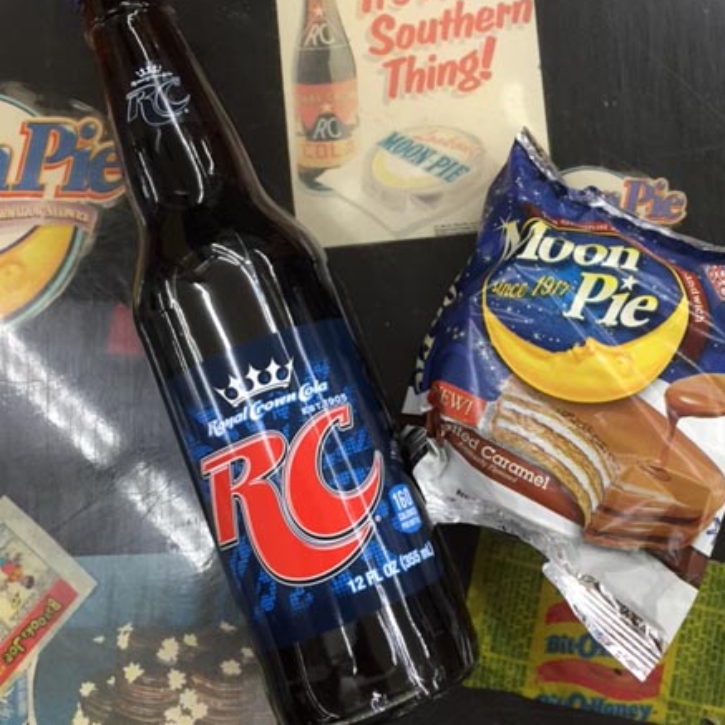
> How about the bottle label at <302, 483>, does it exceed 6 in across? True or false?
False.
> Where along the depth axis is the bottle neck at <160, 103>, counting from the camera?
Roughly 0.462 m from the viewpoint.
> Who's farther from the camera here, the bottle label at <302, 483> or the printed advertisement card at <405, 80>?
The printed advertisement card is more distant.
